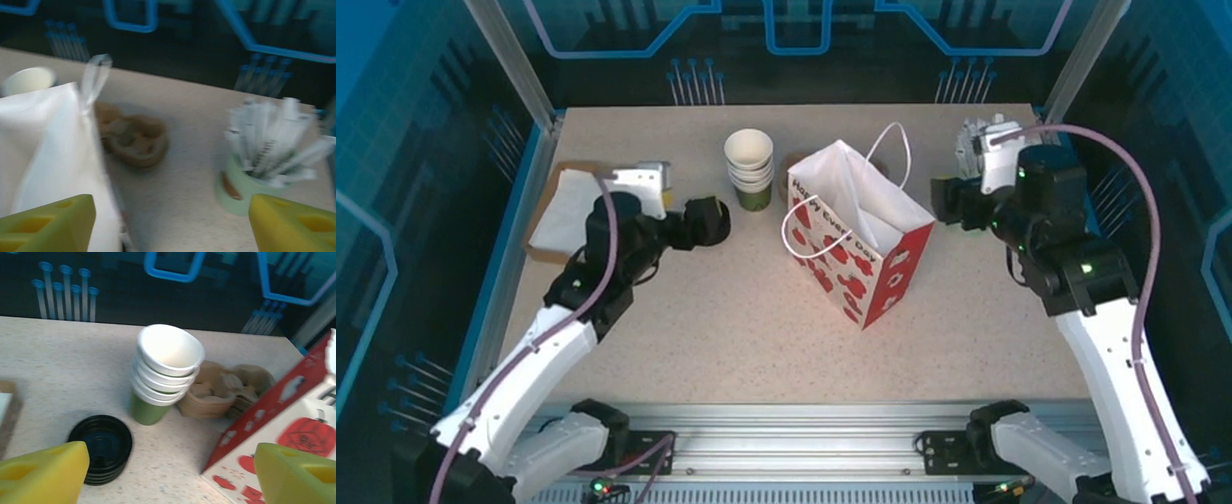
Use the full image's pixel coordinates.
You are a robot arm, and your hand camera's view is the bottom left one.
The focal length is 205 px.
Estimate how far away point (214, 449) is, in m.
0.378
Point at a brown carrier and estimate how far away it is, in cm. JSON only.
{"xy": [225, 389], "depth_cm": 38.5}
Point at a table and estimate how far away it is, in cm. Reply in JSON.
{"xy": [52, 357], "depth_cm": 42.2}
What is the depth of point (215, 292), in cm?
57.0
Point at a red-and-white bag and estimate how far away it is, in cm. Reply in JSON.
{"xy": [285, 425], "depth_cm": 20.7}
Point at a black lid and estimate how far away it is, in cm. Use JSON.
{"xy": [102, 446], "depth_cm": 29.3}
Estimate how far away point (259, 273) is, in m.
0.560
